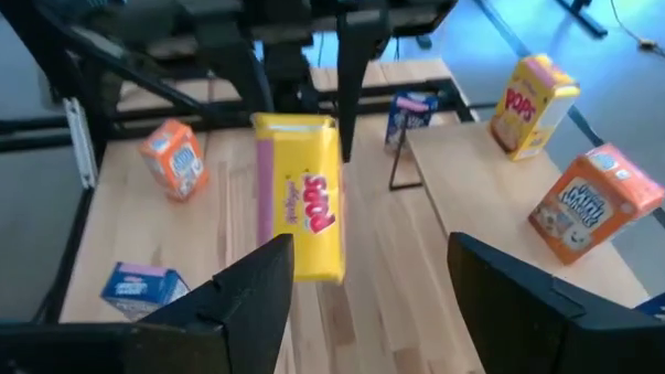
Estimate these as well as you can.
### How far does the camera sit from the spot at pixel <432, 233>? In m, please.
0.601 metres

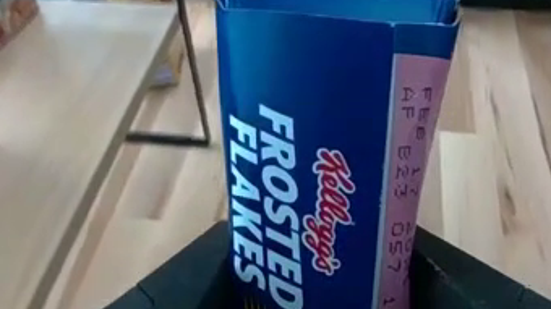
### How far does the camera sit from the spot at pixel <303, 97>? In m, please.
0.078 metres

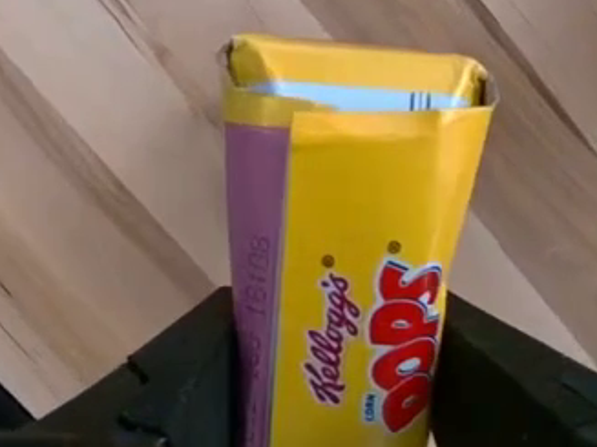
### How far does the camera sit from the spot at pixel <437, 234>? In m, please.
0.079 metres

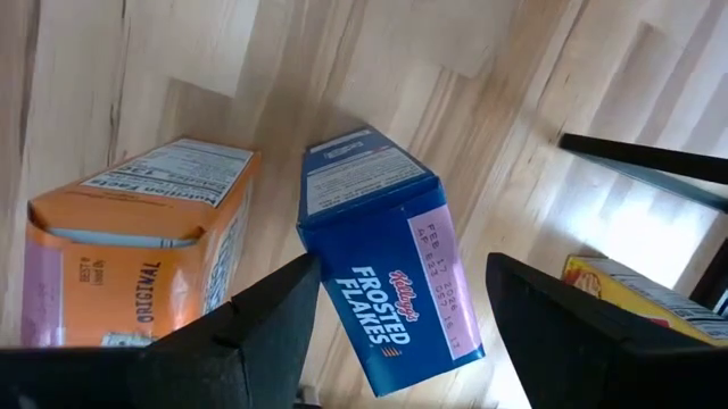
### How far does the camera sit from the spot at pixel <692, 139>? In m, please.
0.276 metres

